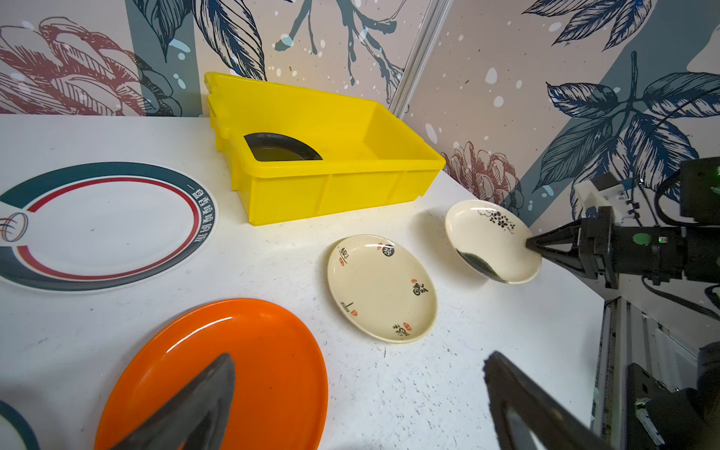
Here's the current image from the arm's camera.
Q: If you want to line up with the smooth yellow plastic bin at (378, 167), is it a left or a right move?
A: Right
Q: How should I move — left/right, up/down — so the gripper aims at the orange plate at (278, 410)? No need to be exact.
A: Left by 6 cm, down by 14 cm
Q: Looking down the gripper's axis, how far ahead of the tips is the smooth yellow plastic bin at (378, 167)? No need to be exact.
A: 31 cm
Q: What is the projected distance from the fingertips to the orange plate at (278, 410) along the approach direction? No need to be exact.
A: 6 cm
